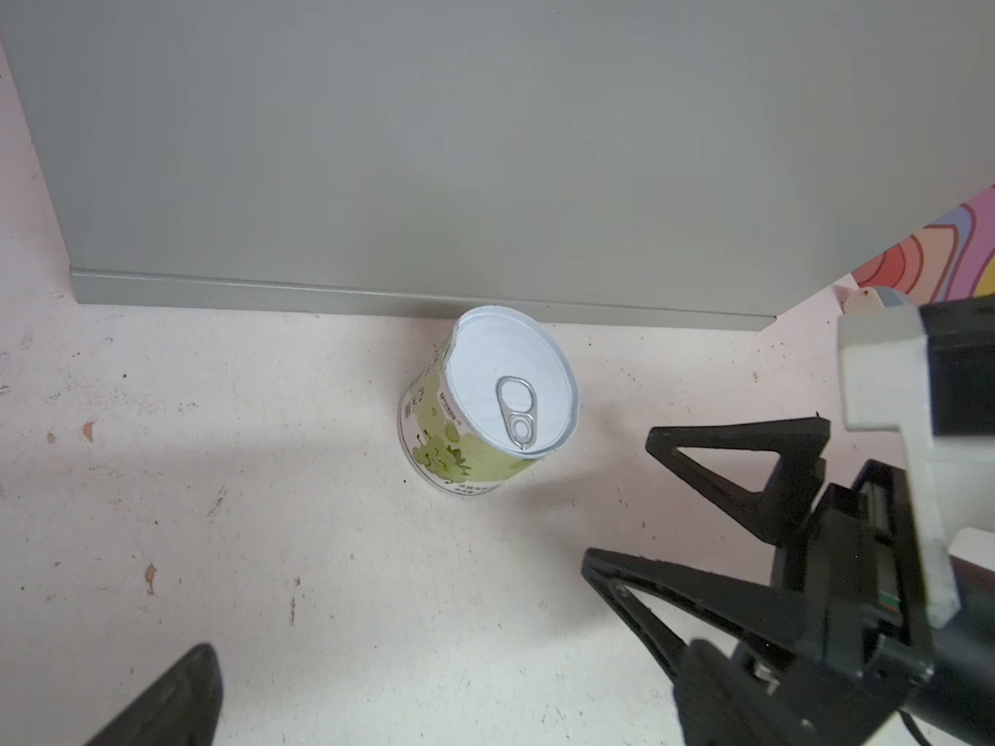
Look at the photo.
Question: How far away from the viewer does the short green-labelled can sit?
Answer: The short green-labelled can appears at a camera distance of 221 millimeters.

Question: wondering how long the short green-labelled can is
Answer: Measured end to end, the short green-labelled can is approximately 93 millimeters.

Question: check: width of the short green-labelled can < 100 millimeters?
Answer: yes

